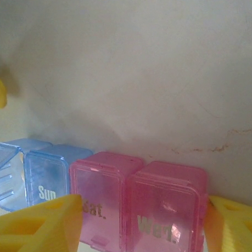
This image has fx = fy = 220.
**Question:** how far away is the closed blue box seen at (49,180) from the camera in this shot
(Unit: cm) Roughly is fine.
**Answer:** That's 10 cm.

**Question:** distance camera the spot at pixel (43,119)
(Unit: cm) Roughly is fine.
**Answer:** I'd estimate 13 cm.

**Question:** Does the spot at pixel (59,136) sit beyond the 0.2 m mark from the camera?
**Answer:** no

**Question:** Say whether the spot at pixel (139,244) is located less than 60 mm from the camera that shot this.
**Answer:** no

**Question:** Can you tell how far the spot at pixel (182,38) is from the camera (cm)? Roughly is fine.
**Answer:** That's 8 cm.

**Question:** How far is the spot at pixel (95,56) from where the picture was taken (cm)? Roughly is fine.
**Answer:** Close to 11 cm.

